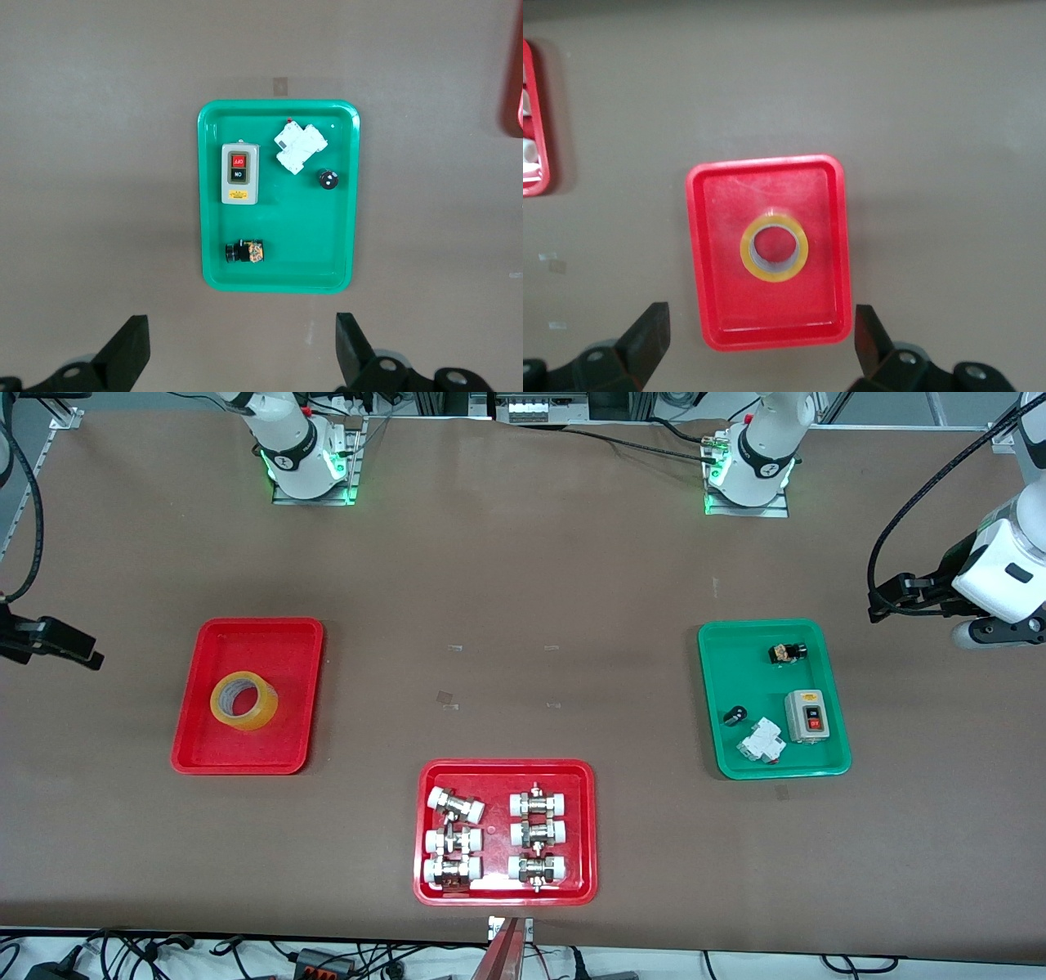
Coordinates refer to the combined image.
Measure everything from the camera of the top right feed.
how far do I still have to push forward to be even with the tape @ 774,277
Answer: 34.8 centimeters.
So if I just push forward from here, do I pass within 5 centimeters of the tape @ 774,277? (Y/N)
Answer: N.
